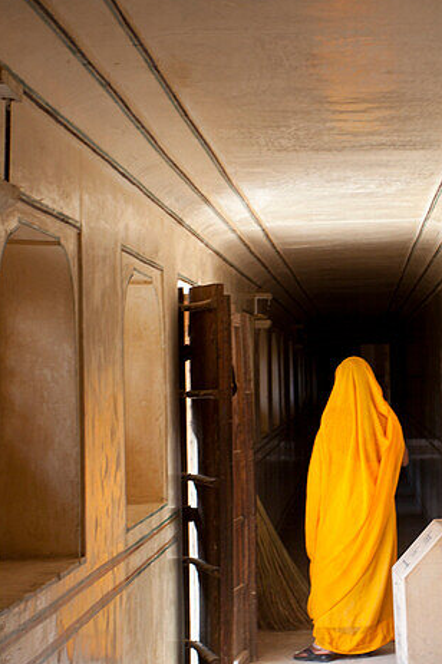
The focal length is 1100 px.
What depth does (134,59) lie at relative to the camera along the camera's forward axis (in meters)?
3.40

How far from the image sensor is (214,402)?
592 cm

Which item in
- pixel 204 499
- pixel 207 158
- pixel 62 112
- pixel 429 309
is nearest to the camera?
pixel 62 112

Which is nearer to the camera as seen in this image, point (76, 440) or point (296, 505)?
point (76, 440)

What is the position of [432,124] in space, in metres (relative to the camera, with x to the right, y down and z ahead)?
(0.86, -0.84, 4.41)

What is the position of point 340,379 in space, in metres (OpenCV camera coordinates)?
(0.96, 0.38, 8.69)

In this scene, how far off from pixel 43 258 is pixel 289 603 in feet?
19.7

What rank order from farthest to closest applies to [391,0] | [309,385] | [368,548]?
[309,385], [368,548], [391,0]

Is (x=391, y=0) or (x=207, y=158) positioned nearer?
(x=391, y=0)

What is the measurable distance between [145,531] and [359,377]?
380 centimetres

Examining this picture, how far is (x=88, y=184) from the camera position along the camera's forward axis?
13.9 feet

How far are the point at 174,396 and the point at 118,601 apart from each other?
1685 millimetres

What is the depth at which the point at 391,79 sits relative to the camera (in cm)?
374

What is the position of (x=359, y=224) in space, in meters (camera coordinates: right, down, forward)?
(0.94, -0.72, 7.35)

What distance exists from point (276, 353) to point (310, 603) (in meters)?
5.94

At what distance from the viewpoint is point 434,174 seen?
5516mm

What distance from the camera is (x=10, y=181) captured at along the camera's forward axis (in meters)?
3.09

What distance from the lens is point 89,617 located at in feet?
13.3

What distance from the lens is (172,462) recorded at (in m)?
5.99

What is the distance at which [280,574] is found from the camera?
30.5 ft

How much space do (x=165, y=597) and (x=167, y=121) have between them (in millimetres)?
2667

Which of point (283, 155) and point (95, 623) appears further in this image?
point (283, 155)

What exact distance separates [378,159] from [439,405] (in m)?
6.78
